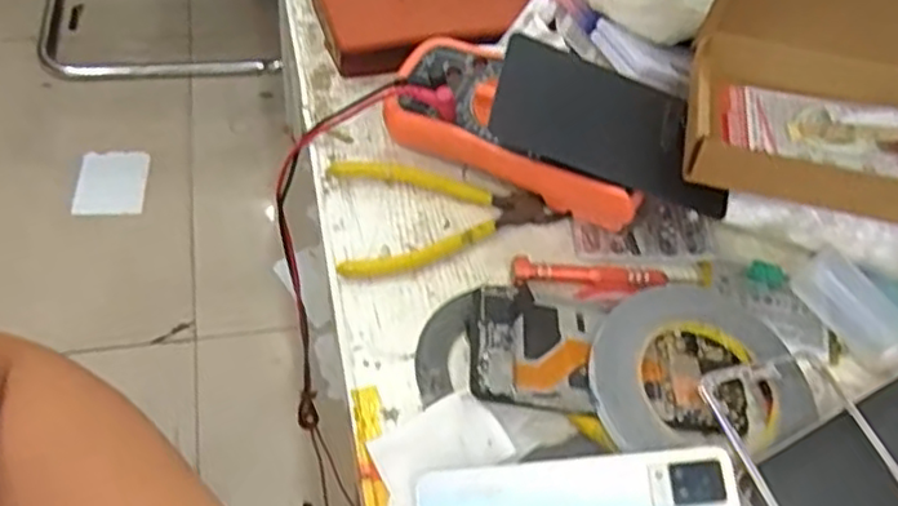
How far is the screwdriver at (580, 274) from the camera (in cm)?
47.4
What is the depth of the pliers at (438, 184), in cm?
49.8
